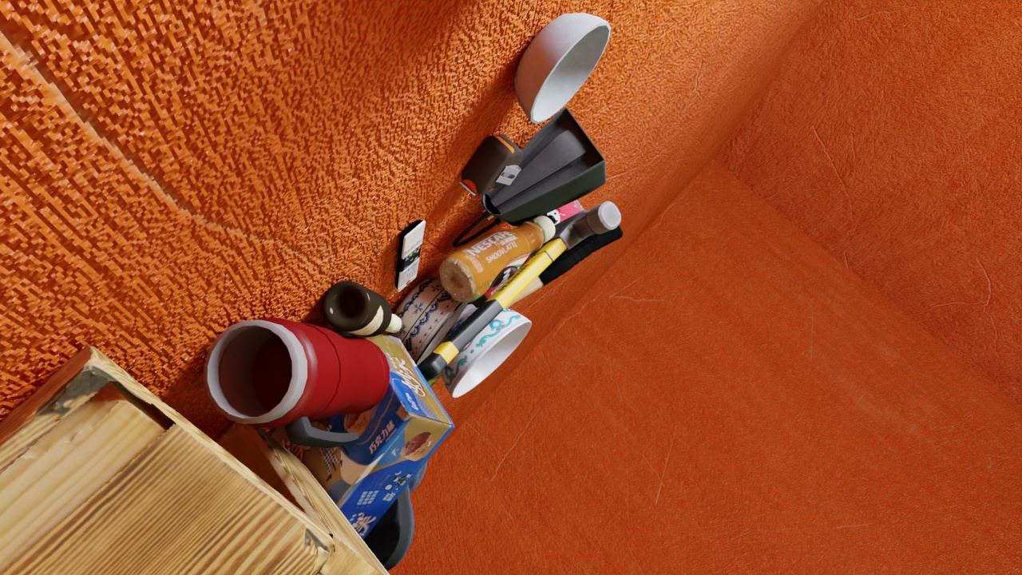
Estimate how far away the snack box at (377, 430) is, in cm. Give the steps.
Edges: (416, 364), (319, 481)
Real size across the view ≈ 16.4 cm
Size in pixels = √((416 − 319)² + (481 − 364)²) = 152 px
Focal length ≈ 730 px
Depth = focal length × real size ÷ size in pixels = 730 × 16.4 ÷ 152 = 78.8 cm
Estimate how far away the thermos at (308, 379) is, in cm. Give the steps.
Edges: (205, 372), (389, 372)
Real size across the view ≈ 15.7 cm
Size in pixels = 389 − 205 = 184 px
Depth = focal length × real size ÷ size in pixels = 730 × 15.7 ÷ 184 = 62.3 cm
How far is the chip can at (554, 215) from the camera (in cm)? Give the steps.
Edges: (561, 206), (491, 295)
Real size across the view ≈ 16.7 cm
Size in pixels = √((561 − 491)² + (295 − 206)²) = 113 px
Depth = focal length × real size ÷ size in pixels = 730 × 16.7 ÷ 113 = 107.9 cm
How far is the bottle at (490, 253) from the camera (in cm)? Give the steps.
Edges: (441, 286), (555, 228)
Real size across the view ≈ 15.2 cm
Size in pixels = √((555 − 441)² + (286 − 228)²) = 128 px
Depth = focal length × real size ÷ size in pixels = 730 × 15.2 ÷ 128 = 86.7 cm
